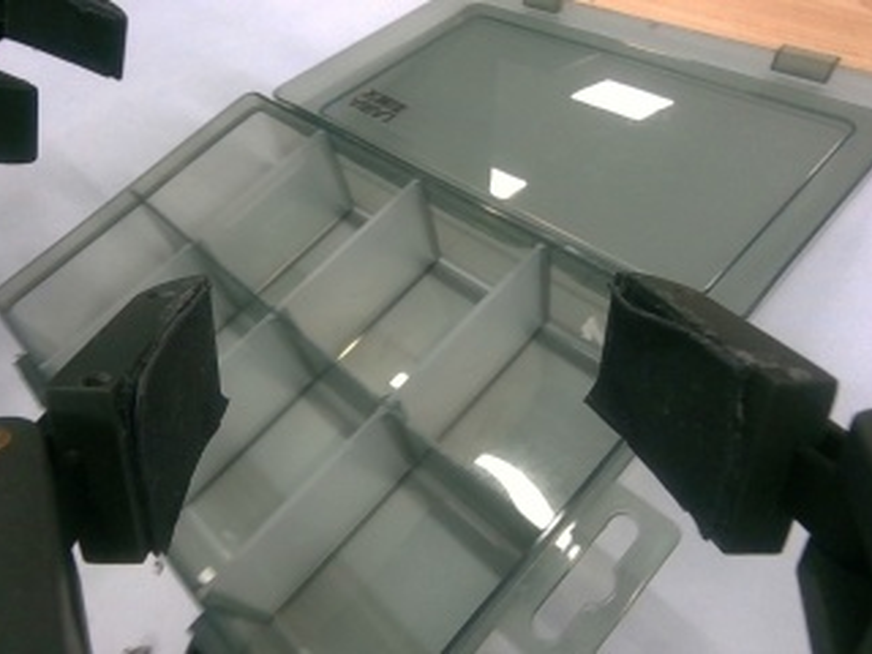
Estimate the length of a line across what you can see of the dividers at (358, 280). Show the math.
True size ≈ 5.8 cm
Opposite edges: (305, 335), (426, 213)
Size in the image = √((426 - 305)² + (335 - 213)²) = 172 px
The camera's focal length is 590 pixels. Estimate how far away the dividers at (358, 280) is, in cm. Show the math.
Depth = focal length × true size / size in the image = 590 × 5.8 / 172 = 19.9 cm
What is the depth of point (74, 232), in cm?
22.4
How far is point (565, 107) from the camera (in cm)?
24.9
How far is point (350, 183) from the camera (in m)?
0.240
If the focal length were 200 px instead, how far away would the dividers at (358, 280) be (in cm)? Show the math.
Depth = focal length × true size / size in the image = 200 × 5.8 / 172 = 6.7 cm
